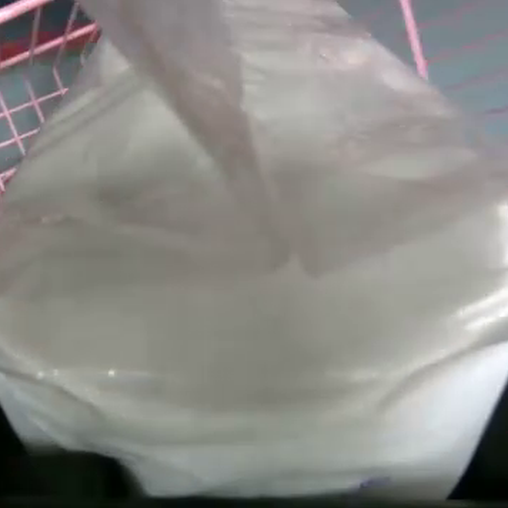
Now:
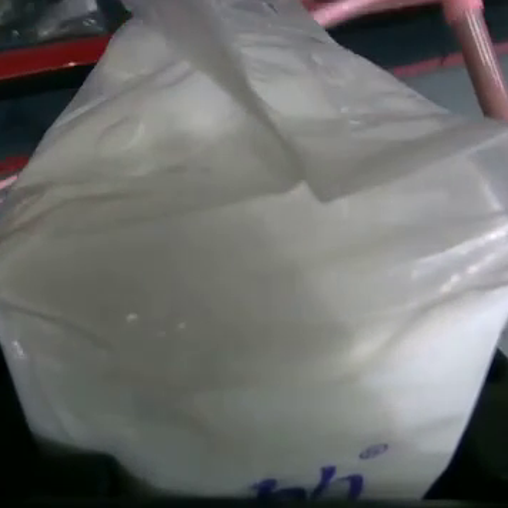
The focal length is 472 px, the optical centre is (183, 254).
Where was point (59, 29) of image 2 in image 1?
out of view
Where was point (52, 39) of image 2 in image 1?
out of view
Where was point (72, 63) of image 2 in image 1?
out of view
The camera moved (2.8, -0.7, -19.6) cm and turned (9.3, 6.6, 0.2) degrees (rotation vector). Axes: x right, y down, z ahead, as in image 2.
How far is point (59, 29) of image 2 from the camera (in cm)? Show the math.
Match in image 1: out of view, so can't triangulate
Depth: about 69.0 cm
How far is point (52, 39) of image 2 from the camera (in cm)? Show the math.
Match in image 1: out of view, so can't triangulate
Depth: about 69.0 cm
